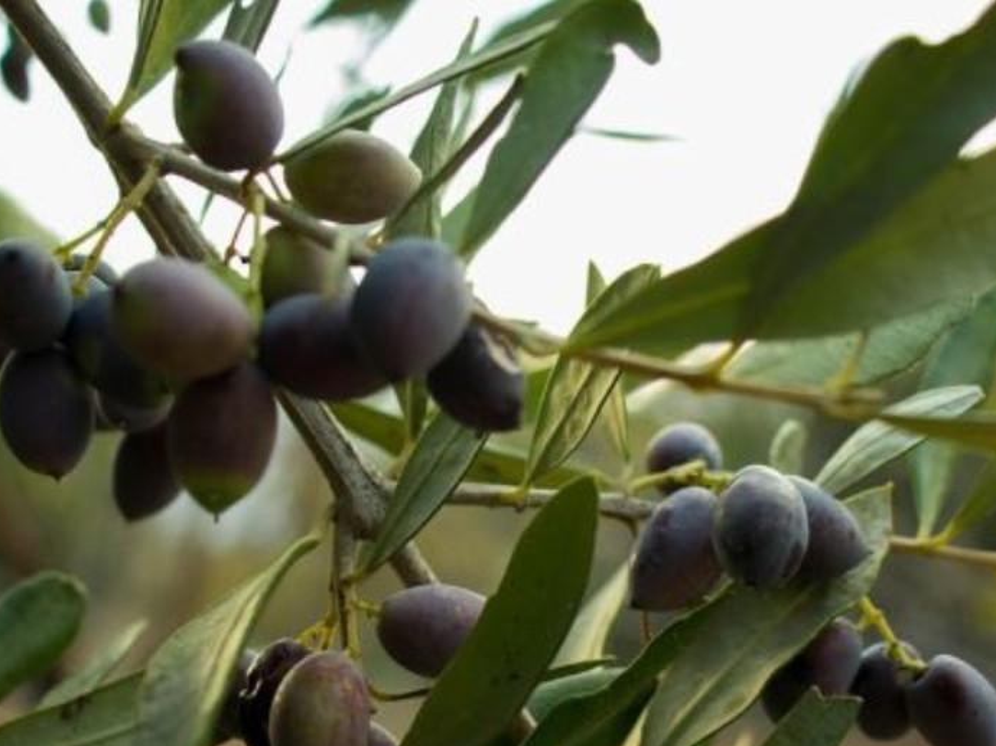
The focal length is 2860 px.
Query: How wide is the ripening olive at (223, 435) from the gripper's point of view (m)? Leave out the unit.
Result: 0.014
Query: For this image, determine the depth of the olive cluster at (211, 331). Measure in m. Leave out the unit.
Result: 0.359
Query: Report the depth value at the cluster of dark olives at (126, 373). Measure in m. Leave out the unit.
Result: 0.395
